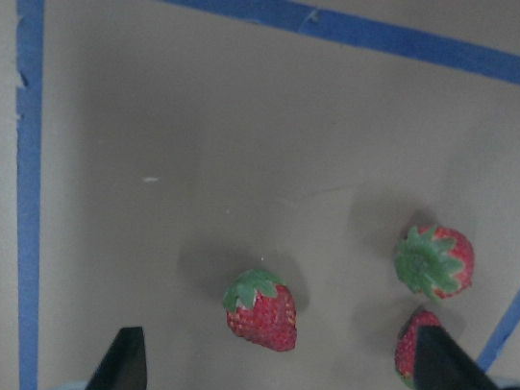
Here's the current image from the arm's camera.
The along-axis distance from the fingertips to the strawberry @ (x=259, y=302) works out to 1.3 inches.
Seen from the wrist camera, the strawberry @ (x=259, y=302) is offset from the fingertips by 0.3 inches to the left.
